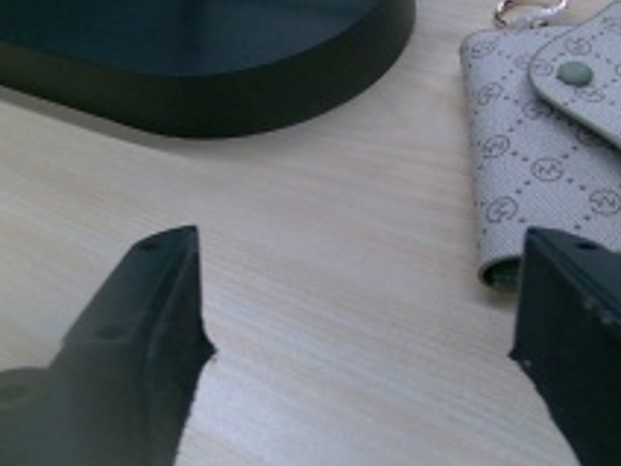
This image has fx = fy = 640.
Along the camera's viewing axis, the spot at pixel (610,74) is 19.5 centimeters out.
From the viewpoint of this photo, the grey key pouch at (596,148) is 18.2 centimeters away.
The vector from the spot at pixel (156,461) to the grey key pouch at (596,148) has a length of 15.4 centimeters.
Seen from the camera, the spot at pixel (464,106) lies at a depth of 23.3 centimeters.
